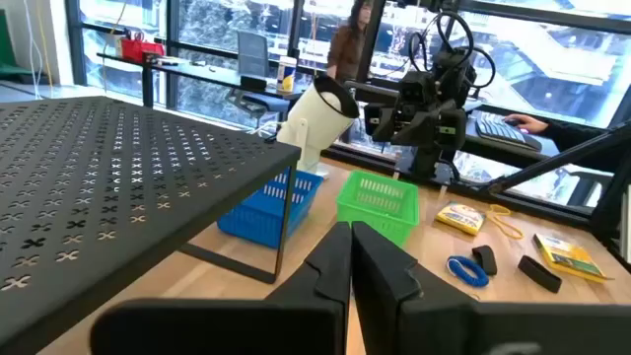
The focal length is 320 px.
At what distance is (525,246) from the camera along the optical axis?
0.538 metres

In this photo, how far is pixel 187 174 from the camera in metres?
0.194

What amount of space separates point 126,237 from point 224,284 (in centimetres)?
21.8

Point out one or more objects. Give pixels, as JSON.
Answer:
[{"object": "black mesh shelf", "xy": [118, 168]}]

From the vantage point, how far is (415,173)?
0.728 meters

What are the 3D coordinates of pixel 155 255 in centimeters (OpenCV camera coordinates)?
(-6.7, 3.1, 13.0)

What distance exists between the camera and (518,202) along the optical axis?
2.247 ft

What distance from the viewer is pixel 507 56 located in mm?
2841

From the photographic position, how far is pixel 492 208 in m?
0.670

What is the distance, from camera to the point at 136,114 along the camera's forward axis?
28.6 centimetres

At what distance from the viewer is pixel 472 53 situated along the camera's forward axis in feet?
1.919

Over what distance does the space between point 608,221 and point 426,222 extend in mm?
392

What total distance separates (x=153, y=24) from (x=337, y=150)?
383.1 centimetres

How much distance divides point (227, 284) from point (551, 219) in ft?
2.215

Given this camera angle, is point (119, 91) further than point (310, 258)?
Yes

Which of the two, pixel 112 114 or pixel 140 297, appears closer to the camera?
pixel 112 114

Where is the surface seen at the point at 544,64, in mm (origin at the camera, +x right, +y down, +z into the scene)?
(1988, -1018, 2772)

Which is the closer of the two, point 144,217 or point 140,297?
point 144,217
